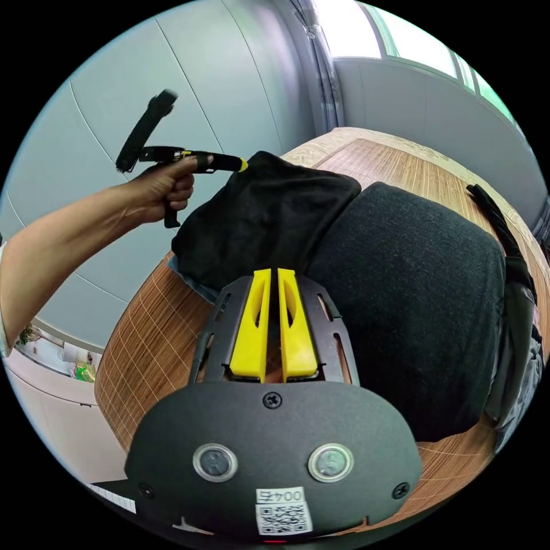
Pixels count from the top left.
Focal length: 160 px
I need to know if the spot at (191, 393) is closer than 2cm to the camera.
No.

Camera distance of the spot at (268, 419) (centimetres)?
Approximately 4cm.

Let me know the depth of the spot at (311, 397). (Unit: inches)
Approximately 2in.

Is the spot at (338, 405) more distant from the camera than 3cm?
Yes.

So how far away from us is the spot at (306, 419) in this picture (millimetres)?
Approximately 39mm.

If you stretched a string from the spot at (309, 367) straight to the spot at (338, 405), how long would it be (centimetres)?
Approximately 2cm.

